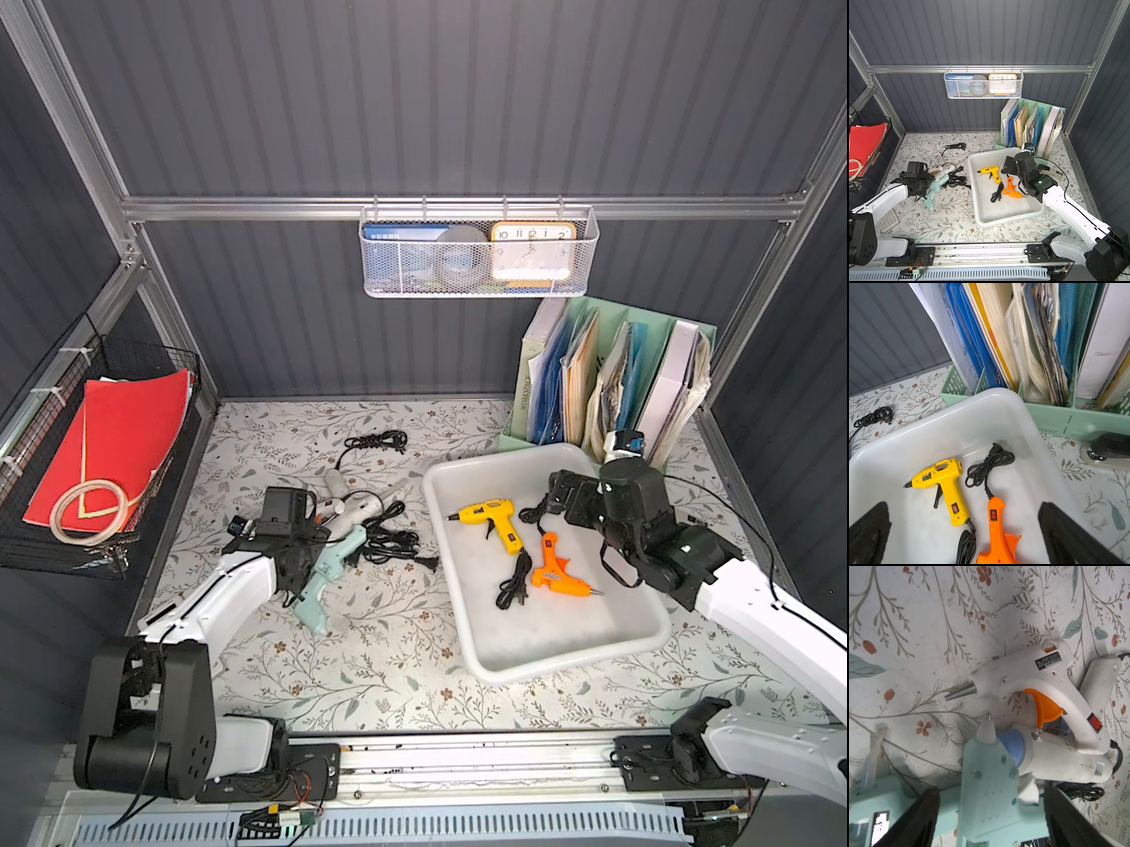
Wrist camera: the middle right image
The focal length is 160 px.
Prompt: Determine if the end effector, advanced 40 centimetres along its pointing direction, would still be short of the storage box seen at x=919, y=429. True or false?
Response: False

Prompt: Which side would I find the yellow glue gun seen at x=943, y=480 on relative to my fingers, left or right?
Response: Left.

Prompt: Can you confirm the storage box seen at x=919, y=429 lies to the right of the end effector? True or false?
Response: False

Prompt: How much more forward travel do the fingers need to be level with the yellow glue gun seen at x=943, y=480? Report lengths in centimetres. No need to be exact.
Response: Roughly 16 centimetres ahead of the tips.

